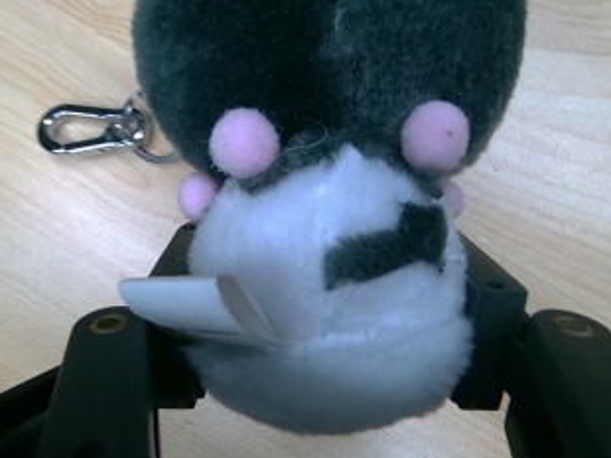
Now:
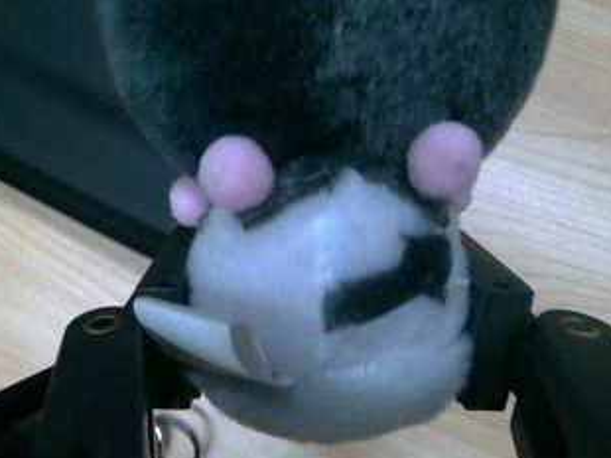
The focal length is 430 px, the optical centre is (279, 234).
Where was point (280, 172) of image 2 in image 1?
moved
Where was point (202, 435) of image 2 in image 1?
hidden
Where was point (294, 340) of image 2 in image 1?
moved
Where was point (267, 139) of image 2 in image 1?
moved
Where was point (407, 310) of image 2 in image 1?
moved
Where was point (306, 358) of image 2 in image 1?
moved
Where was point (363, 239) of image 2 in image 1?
moved
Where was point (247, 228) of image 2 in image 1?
moved
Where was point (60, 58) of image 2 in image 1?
out of view
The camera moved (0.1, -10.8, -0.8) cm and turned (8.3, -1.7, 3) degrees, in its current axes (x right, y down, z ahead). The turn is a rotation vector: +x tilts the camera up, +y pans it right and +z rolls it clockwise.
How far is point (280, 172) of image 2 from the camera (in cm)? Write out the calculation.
In image 1: it moved, so can't triangulate
Depth by eye ≈ 6.8 cm
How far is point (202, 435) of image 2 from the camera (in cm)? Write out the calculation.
In image 1: hidden, so can't triangulate
Depth by eye ≈ 19.5 cm
